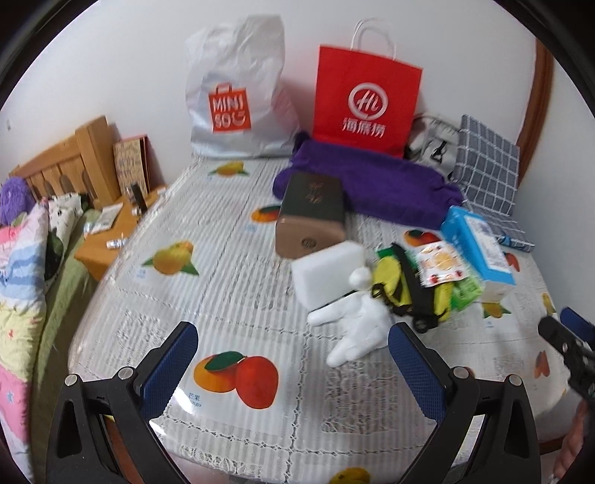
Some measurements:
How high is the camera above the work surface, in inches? 8.9 inches
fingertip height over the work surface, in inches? 4.1 inches
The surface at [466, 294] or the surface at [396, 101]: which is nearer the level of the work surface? The surface at [466, 294]
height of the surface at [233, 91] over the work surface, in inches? 6.4 inches
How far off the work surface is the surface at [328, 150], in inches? 1.1 inches
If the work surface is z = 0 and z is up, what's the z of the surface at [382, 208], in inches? 0.9 inches
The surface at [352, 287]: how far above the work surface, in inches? 1.3 inches
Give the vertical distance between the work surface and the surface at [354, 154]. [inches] 1.0 inches
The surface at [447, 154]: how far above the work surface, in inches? 3.5 inches
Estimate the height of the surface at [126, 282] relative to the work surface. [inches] 0.0 inches
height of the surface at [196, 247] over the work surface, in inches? 0.0 inches
